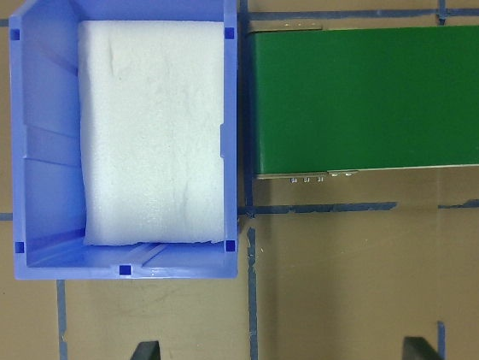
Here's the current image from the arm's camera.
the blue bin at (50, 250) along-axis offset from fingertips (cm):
23
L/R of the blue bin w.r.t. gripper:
left
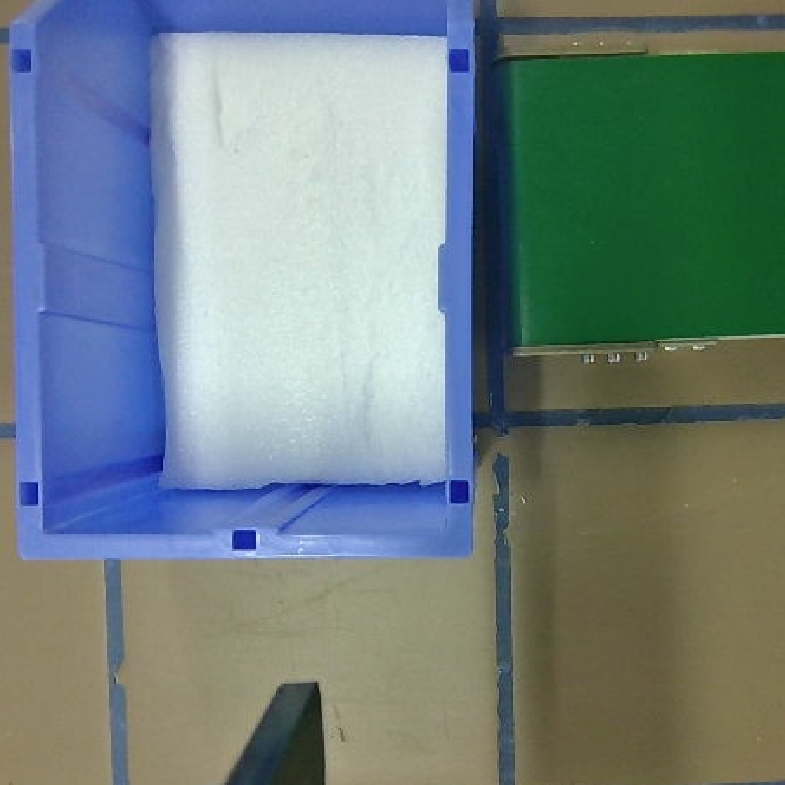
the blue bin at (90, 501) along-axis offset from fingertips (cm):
23
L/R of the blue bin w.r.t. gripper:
left
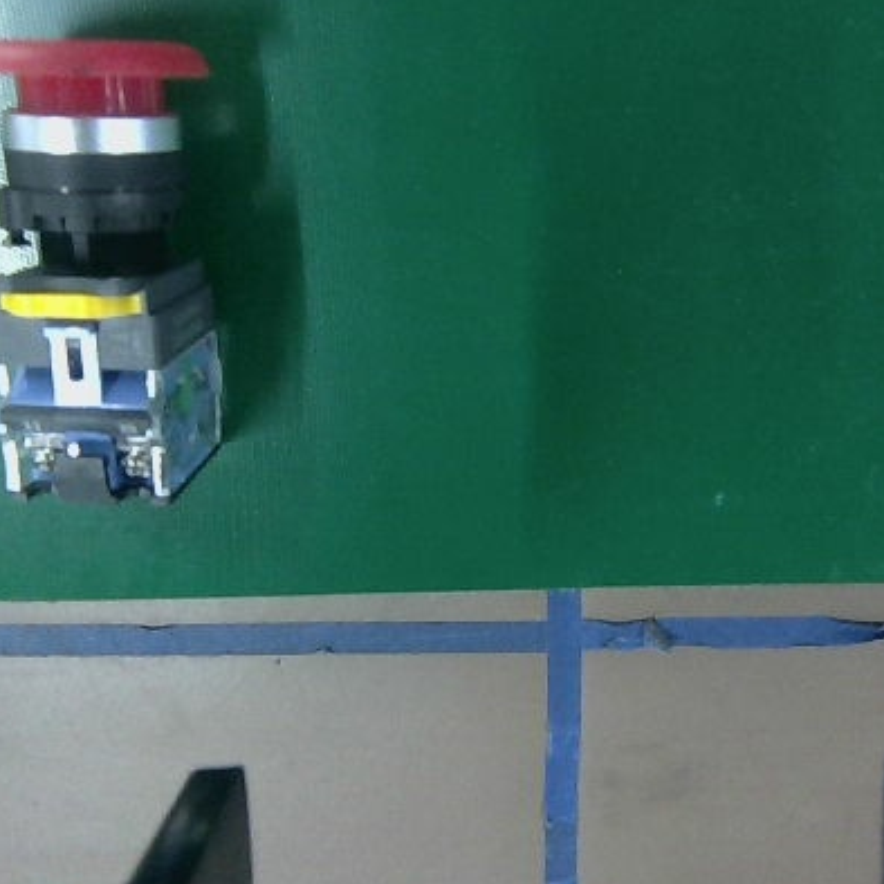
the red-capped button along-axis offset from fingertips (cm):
2
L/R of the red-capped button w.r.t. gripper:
left
